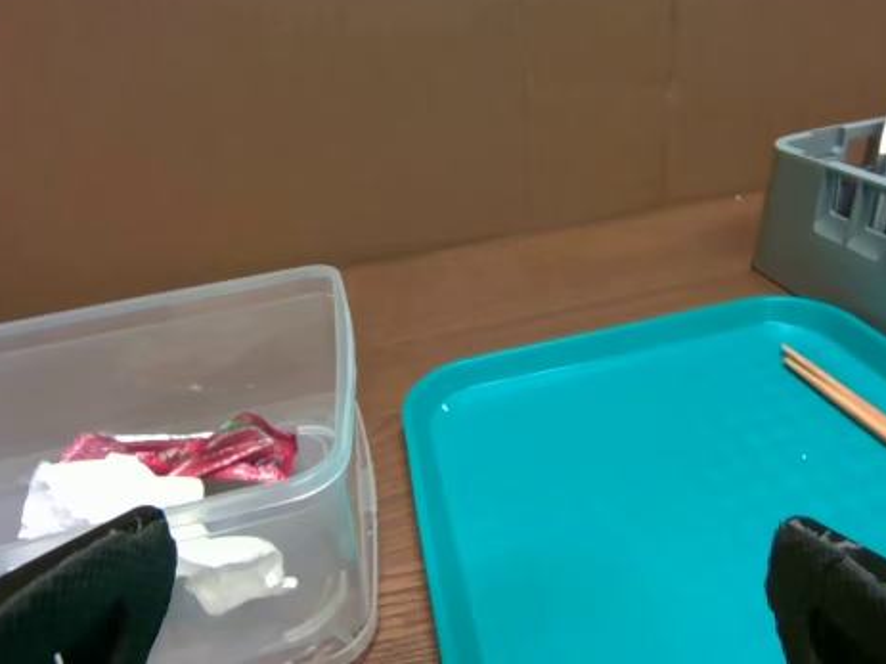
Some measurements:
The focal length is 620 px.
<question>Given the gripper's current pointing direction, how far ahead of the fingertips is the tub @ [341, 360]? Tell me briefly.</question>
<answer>Approx. 16 cm.</answer>
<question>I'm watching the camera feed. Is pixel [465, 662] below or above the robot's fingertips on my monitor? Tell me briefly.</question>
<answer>Pixel [465, 662] appears below the robot's fingertips in the shot.</answer>
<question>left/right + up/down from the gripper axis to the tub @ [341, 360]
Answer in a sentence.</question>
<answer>It's 6 cm left and 6 cm down.</answer>
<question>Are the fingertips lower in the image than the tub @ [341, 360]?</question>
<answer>Yes.</answer>
